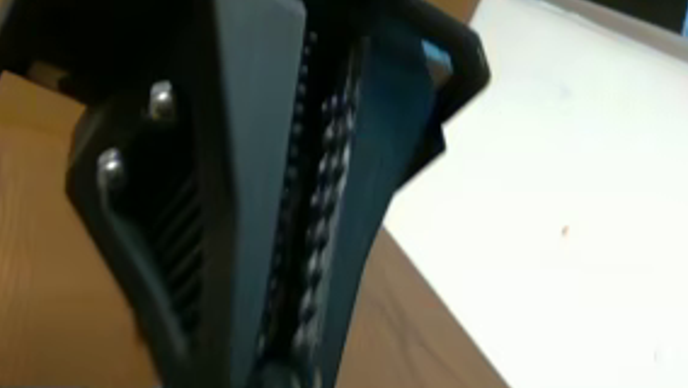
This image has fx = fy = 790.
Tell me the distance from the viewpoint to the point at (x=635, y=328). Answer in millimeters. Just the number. 721
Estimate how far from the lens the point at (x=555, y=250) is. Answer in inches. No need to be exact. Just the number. 33
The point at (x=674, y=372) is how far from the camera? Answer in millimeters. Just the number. 674
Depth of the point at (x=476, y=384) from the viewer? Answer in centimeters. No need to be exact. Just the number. 80
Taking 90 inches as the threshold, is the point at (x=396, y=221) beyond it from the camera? no
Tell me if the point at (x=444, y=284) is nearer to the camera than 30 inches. no
